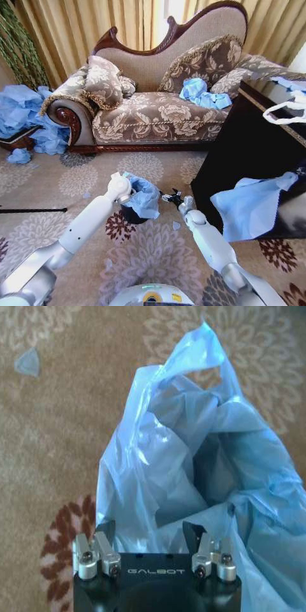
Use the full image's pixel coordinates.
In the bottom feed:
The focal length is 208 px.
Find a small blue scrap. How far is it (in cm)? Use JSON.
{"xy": [27, 362], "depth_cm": 49.3}
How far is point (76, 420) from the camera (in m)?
0.48
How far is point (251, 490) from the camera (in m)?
0.26
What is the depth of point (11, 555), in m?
0.41
